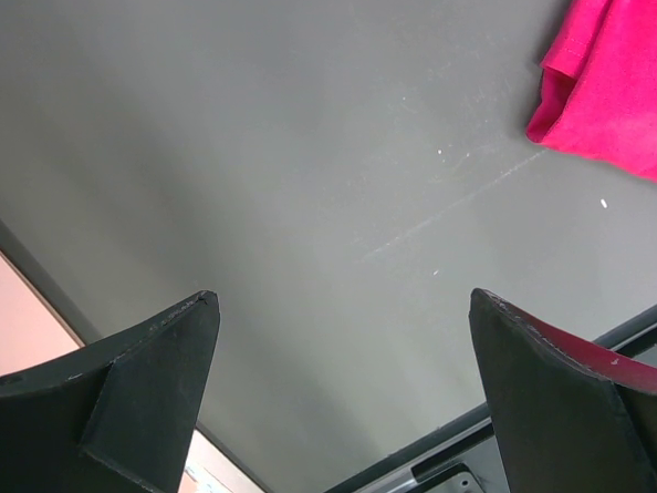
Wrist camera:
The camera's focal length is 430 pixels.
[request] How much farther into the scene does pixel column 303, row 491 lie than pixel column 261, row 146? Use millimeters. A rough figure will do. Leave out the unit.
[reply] 114
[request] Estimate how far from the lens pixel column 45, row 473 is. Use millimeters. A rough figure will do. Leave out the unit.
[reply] 68
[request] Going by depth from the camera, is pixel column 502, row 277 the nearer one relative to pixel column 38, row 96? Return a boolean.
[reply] False
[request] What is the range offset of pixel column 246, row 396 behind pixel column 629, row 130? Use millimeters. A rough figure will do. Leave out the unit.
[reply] 88
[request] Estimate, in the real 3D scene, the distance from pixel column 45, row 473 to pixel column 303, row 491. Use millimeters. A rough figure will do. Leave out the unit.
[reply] 386
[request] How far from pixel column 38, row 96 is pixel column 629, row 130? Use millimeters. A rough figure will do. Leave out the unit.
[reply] 369
